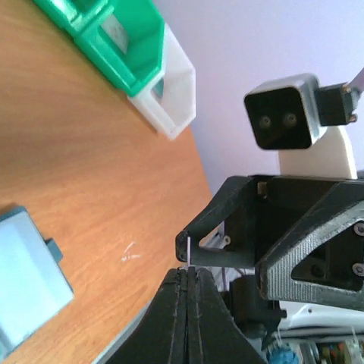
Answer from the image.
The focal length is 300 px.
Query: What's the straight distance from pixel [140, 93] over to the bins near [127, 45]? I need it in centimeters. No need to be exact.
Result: About 14 cm.
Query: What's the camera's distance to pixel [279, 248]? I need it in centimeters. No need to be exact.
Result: About 13 cm.
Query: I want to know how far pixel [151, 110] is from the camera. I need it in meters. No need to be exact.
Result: About 0.50 m.
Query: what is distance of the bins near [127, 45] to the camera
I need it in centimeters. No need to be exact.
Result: About 55 cm.
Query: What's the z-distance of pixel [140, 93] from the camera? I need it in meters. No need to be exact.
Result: About 0.47 m.
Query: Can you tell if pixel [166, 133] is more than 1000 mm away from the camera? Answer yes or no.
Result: No.
